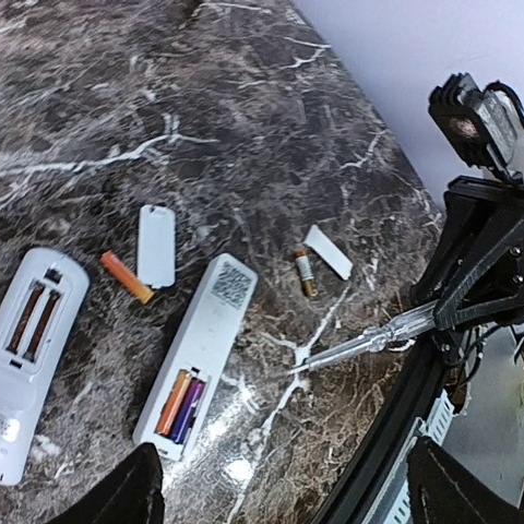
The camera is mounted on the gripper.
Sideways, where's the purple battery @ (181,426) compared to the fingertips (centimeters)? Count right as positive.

-6.3

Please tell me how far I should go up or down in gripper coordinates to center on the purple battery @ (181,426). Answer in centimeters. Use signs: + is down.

9.4

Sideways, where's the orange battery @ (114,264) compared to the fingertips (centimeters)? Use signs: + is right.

-11.1

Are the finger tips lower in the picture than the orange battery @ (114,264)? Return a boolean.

True

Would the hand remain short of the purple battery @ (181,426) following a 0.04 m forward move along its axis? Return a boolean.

True

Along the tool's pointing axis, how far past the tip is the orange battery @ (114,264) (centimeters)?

14.7

